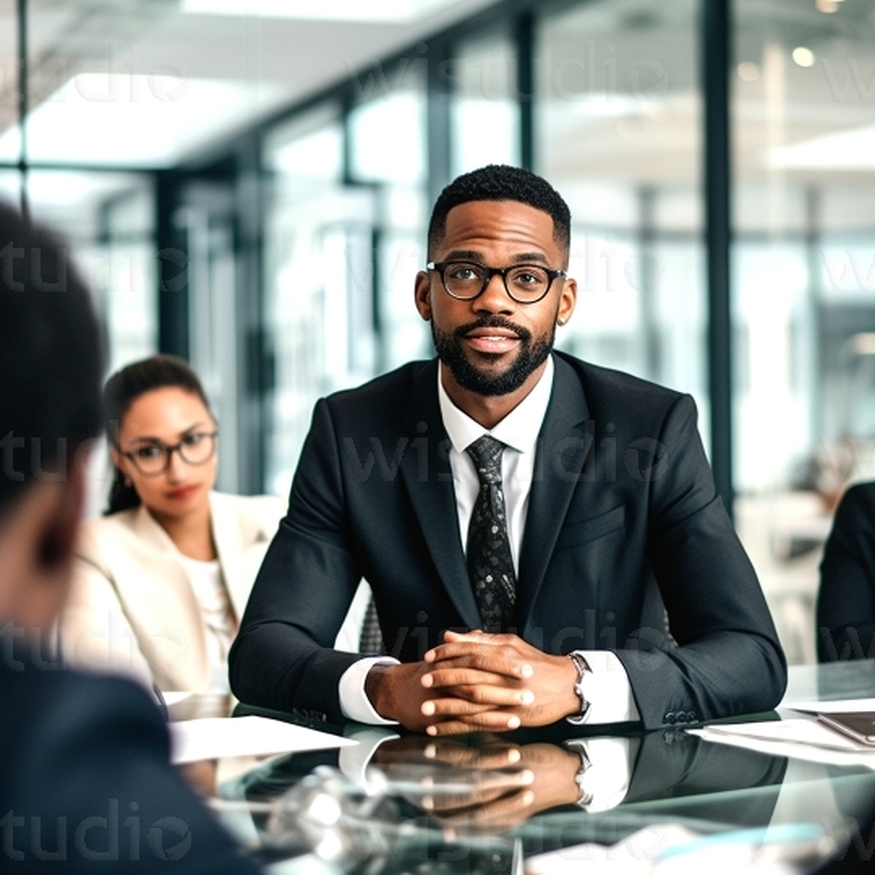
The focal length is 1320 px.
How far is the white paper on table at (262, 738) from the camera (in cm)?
184.9
